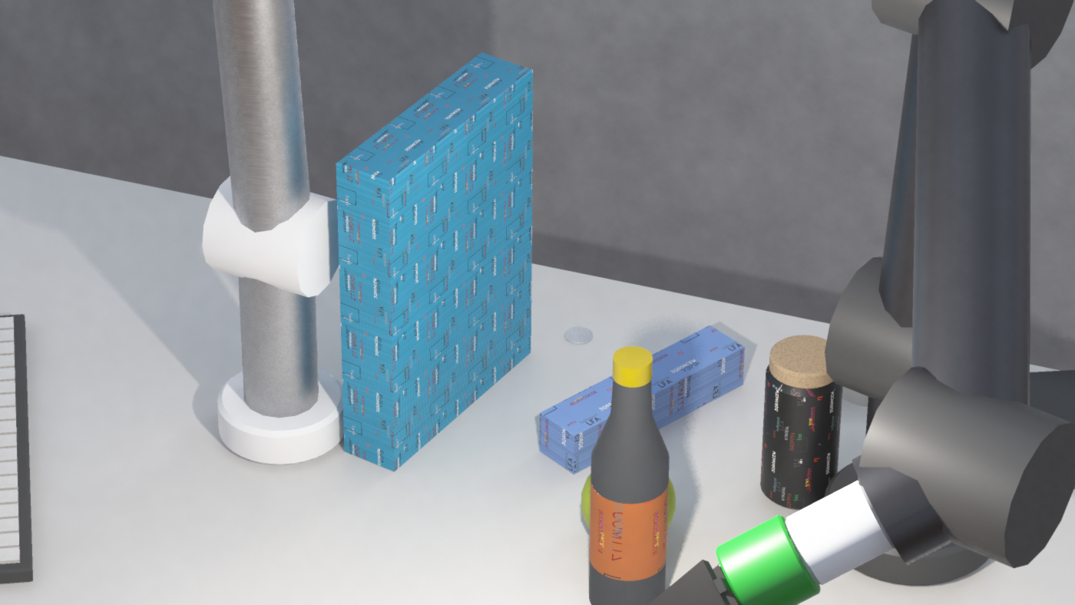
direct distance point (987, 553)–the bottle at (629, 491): 1.3ft
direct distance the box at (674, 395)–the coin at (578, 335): 0.5ft
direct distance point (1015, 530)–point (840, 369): 1.3ft
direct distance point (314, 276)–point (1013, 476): 2.3ft
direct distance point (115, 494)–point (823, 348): 1.9ft
